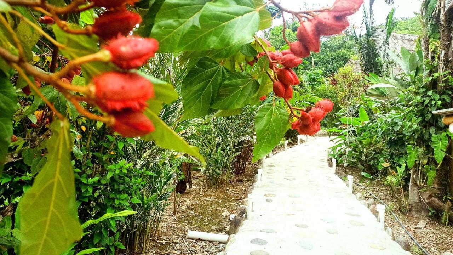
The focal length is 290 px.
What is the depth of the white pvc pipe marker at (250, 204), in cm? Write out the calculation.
Edge pixels: (250, 193), (249, 219)
True size across the view: about 26.1 cm
Size in the image = sqrt((250 - 249)^2 + (219 - 193)^2) = 26 px
Depth = focal length * true size / size in the image = 290 * 26.1 / 26 = 291.1 cm
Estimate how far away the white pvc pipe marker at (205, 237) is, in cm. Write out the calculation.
Edge pixels: (187, 233), (227, 239)
True size across the view: about 36.9 cm
Size in the image = sqrt((227 - 187)^2 + (239 - 233)^2) = 40 px
Depth = focal length * true size / size in the image = 290 * 36.9 / 40 = 267.5 cm
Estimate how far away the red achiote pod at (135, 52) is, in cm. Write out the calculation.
Edge pixels: (105, 47), (158, 47)
True size across the view: about 3.0 cm
Size in the image = 158 - 105 = 53 px
Depth = focal length * true size / size in the image = 290 * 3.0 / 53 = 16.4 cm
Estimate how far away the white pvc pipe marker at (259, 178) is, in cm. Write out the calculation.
Edge pixels: (260, 168), (258, 186)
True size across the view: about 25.1 cm
Size in the image = sqrt((260 - 258)^2 + (186 - 168)^2) = 18 px
Depth = focal length * true size / size in the image = 290 * 25.1 / 18 = 404.4 cm
